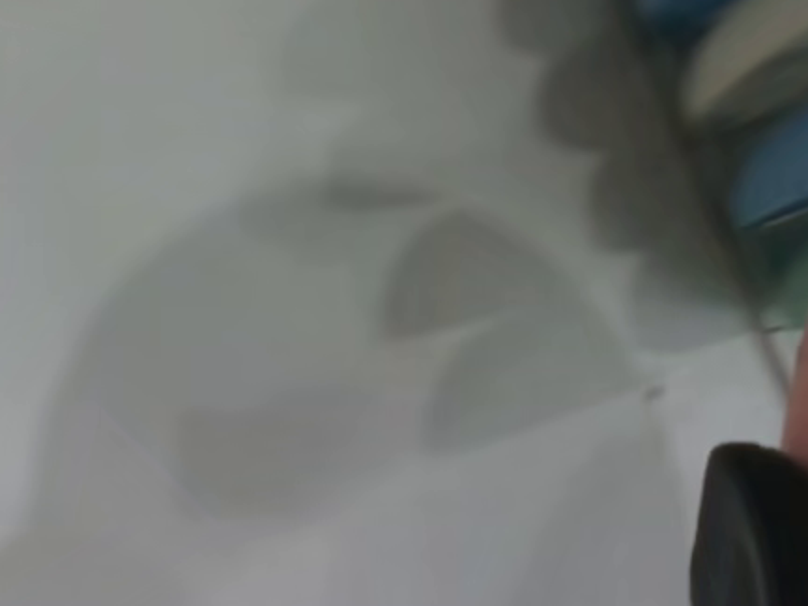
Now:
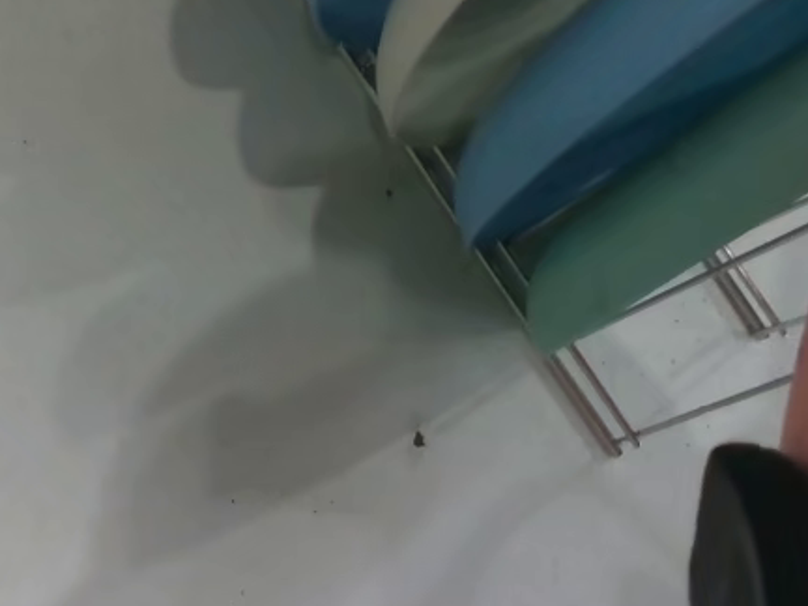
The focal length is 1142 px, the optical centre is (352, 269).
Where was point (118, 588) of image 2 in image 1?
[421, 505]
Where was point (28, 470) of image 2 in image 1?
[358, 389]
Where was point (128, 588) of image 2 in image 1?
[428, 506]
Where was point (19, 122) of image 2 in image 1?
[368, 82]
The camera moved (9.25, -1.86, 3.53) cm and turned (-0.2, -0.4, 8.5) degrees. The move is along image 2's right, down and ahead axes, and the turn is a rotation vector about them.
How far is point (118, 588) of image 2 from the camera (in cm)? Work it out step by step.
Same point in image 1: (421, 505)
Lens distortion: small
Corrected for the turn = (421, 505) rotated by (0.2, 0.4, -8.5) degrees = (463, 488)
Parallax in x = 463 − 118 = 345 px
Pixels from centre = 463 − 352 = 111 px
Depth = (focal length × move right − pixels from centre × move ahead) ÷ parallax = (1142 × 9.25 − 111 × 3.53) ÷ 345 = (10563.5 − 391.83) ÷ 345 = 10171.67 ÷ 345 = 29.5 cm
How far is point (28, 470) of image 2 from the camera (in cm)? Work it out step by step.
Same point in image 1: (358, 389)
Lens distortion: small
Corrected for the turn = (358, 389) rotated by (0.2, 0.4, -8.5) degrees = (383, 382)
Parallax in x = 383 − 28 = 355 px
Pixels from centre = 383 − 352 = 31 px
Depth = (focal length × move right − pixels from centre × move ahead) ÷ parallax = (1142 × 9.25 − 31 × 3.53) ÷ 355 = (10563.5 − 109.43) ÷ 355 = 10454.07 ÷ 355 = 29.4 cm
